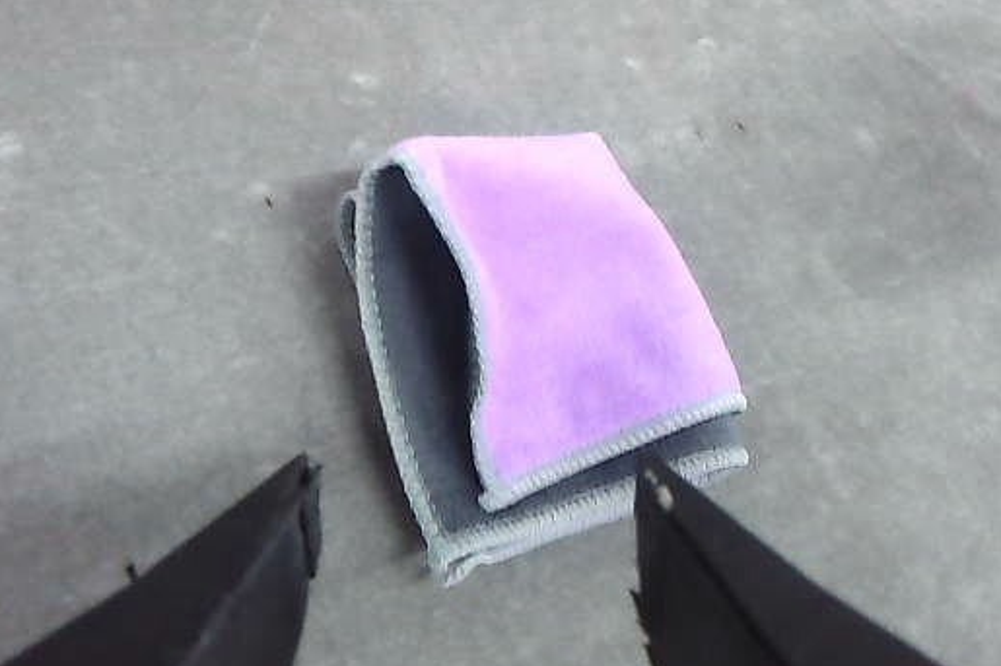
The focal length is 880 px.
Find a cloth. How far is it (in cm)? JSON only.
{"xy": [547, 340], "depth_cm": 24.9}
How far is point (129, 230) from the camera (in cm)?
28.1
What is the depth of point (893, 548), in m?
0.319
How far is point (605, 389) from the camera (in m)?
0.244
